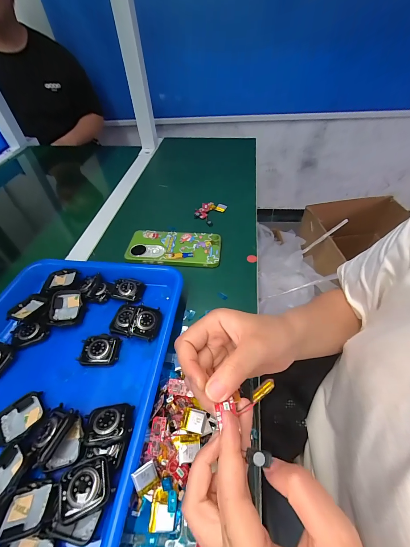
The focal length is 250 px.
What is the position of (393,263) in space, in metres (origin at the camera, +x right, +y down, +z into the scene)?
(0.185, -0.010, 0.245)

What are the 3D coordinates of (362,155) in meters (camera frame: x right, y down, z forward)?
(0.677, -0.505, 1.072)

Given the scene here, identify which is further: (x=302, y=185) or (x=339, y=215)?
(x=302, y=185)

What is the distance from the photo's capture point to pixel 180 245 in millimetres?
431

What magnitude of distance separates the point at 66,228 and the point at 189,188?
660mm

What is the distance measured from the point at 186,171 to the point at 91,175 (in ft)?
2.469

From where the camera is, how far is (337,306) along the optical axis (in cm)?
33.5

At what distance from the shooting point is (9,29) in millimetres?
777

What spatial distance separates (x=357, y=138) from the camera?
3.288 feet

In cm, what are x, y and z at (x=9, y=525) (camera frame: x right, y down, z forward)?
(-15.3, 19.7, 19.6)

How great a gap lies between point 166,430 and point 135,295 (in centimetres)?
17.9

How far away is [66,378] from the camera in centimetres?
28.2

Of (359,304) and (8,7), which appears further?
(8,7)

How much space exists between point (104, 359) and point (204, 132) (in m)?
0.967

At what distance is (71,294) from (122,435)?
196 millimetres

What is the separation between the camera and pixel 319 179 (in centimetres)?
115.1

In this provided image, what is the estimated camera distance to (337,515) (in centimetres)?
13.9

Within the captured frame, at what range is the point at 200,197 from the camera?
0.554 meters

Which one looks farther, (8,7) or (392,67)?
(8,7)

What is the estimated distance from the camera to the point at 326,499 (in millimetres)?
142

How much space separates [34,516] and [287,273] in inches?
30.31

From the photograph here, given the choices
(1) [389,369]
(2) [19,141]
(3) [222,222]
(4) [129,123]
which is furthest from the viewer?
(4) [129,123]

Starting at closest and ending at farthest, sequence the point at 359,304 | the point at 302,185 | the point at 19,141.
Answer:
the point at 359,304, the point at 19,141, the point at 302,185
